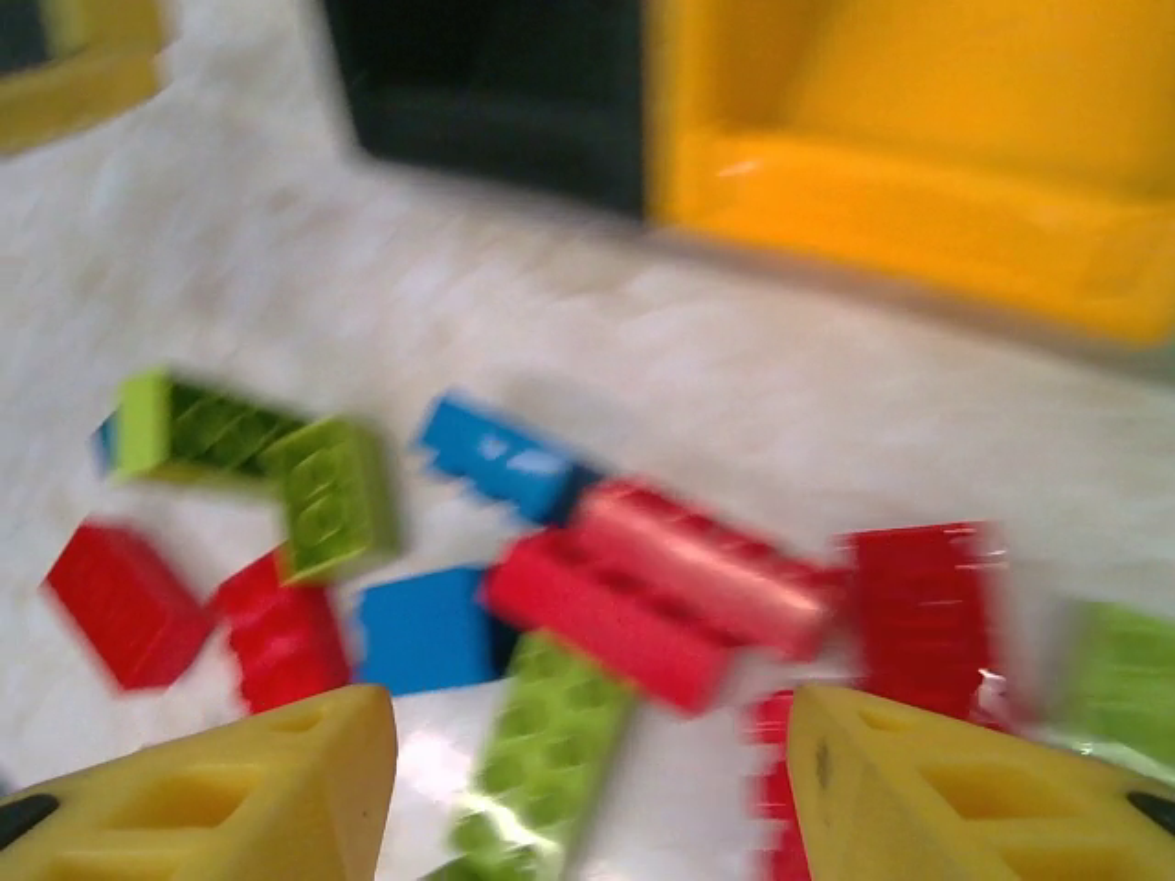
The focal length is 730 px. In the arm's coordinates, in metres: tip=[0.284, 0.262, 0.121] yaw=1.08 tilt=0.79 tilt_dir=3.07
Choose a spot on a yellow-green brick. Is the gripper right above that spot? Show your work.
Yellow-green brick: pixel (551, 753)
Going straight down, the gripper lands at: (729, 683)
Error right in the image ≈ -0.049 m
Error up in the image ≈ -0.018 m
Image right, in the arm's axes = (cos(yaw), sin(yaw)) = (cos(1.08), sin(1.08)) = (0.471, 0.882)
Image up, in the arm's axes = (-sin(yaw), cos(yaw)) = (-0.882, 0.471)
Move = error right × image right + error up × image up = -0.049 × (0.471, 0.882) + (-0.018) × (-0.882, 0.471) = (-0.007, -0.052) m
New position = tip + move = (0.284, 0.262) + (-0.007, -0.052) = (0.277, 0.210) m
Length of the move = √((-0.007)² + (-0.052)²) = 0.052 m
Lined up (within 0.02 m)? 0.052 ≥ 0.02, so no
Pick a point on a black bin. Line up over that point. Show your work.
Black bin: pixel (496, 83)
Going straight down, the gripper lands at: (729, 683)
Error right in the image ≈ -0.077 m
Error up in the image ≈ 0.208 m
Image right, in the arm's axes = (cos(yaw), sin(yaw)) = (cos(1.08), sin(1.08)) = (0.471, 0.882)
Image up, in the arm's axes = (-sin(yaw), cos(yaw)) = (-0.882, 0.471)
Move = error right × image right + error up × image up = -0.077 × (0.471, 0.882) + 0.208 × (-0.882, 0.471) = (-0.220, 0.030) m
New position = tip + move = (0.284, 0.262) + (-0.220, 0.030) = (0.064, 0.292) m
Length of the move = √((-0.220)² + 0.030²) = 0.222 m
Already lined up (within 0.02 m)? 0.222 ≥ 0.02, so no
